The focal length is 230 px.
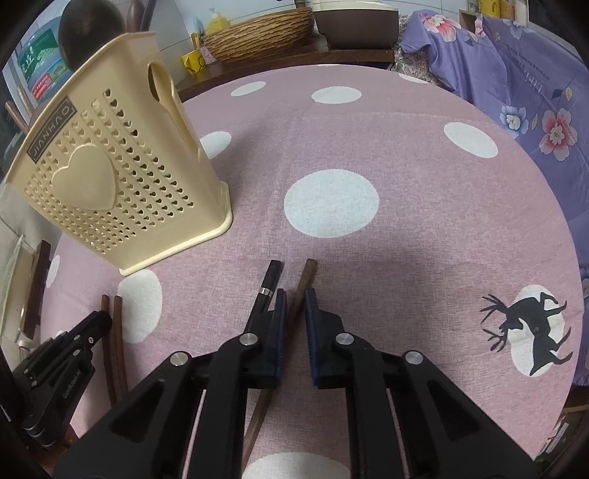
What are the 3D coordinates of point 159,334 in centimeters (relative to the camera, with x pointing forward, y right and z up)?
(13.5, -10.0, -7.1)

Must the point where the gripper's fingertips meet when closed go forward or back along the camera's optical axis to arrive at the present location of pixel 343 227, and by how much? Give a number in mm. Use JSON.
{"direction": "forward", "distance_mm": 21}

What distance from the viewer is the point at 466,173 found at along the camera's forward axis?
15.2 cm

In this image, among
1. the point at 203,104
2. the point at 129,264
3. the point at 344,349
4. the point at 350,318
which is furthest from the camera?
the point at 203,104

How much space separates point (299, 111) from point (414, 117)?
0.461 ft

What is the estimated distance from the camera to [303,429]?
3.50 inches

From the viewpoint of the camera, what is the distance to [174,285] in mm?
155

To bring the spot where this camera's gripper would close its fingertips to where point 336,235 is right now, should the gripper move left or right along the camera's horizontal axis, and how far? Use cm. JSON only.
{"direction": "right", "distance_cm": 2.6}

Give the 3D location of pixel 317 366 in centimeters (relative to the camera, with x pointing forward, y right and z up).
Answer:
(7.0, 0.8, -4.5)

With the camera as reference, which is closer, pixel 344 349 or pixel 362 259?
pixel 344 349

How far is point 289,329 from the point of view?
0.122m

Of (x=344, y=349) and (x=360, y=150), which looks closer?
(x=344, y=349)

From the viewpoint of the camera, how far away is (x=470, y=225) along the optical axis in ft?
0.421

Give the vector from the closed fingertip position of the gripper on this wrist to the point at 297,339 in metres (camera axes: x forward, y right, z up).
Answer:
(-0.011, 0.000, -0.020)

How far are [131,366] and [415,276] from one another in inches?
8.54

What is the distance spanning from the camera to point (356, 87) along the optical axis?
0.271m

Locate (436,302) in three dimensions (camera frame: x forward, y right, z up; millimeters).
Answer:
(110, 82, -38)

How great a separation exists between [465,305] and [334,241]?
9.6cm

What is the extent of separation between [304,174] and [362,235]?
76 mm

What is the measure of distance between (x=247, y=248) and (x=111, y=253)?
0.413ft

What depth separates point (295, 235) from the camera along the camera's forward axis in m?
0.156

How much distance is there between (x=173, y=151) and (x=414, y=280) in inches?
6.26

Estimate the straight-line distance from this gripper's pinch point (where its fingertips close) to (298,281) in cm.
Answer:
1.3

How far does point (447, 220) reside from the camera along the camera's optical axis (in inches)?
5.31

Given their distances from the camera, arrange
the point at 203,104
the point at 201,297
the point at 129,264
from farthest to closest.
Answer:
1. the point at 203,104
2. the point at 129,264
3. the point at 201,297

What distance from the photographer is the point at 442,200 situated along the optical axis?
5.67 inches

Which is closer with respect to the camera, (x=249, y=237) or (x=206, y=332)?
(x=206, y=332)
